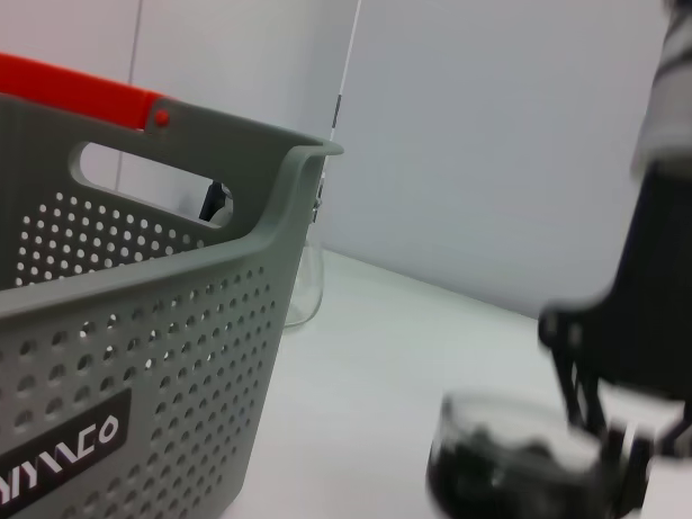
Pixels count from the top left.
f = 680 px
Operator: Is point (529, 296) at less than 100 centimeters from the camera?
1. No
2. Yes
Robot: 2. Yes
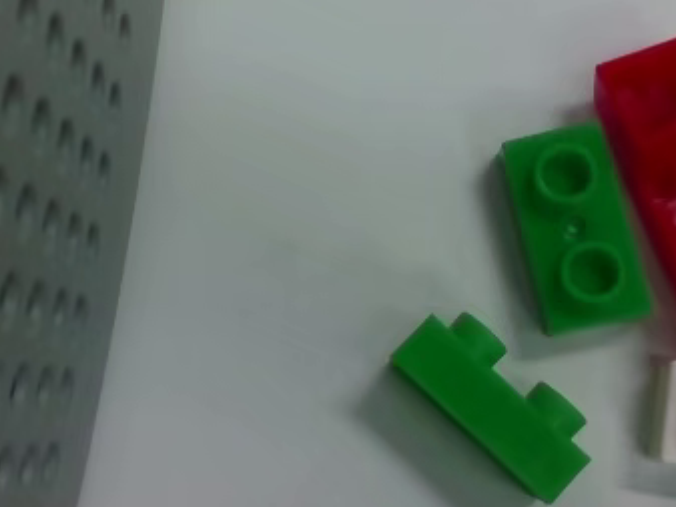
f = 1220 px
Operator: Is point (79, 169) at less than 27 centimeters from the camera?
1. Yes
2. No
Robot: 1. Yes
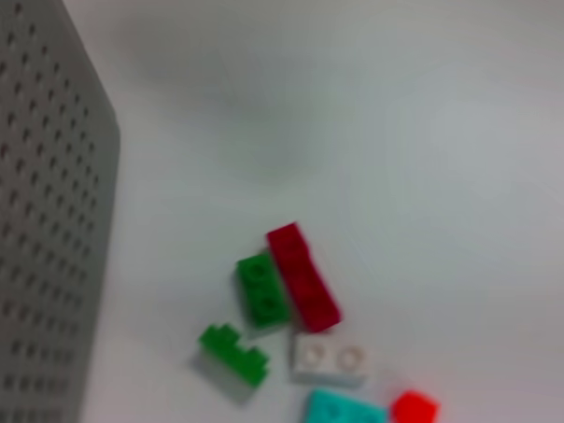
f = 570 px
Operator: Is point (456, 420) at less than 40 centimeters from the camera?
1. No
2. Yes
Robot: 2. Yes
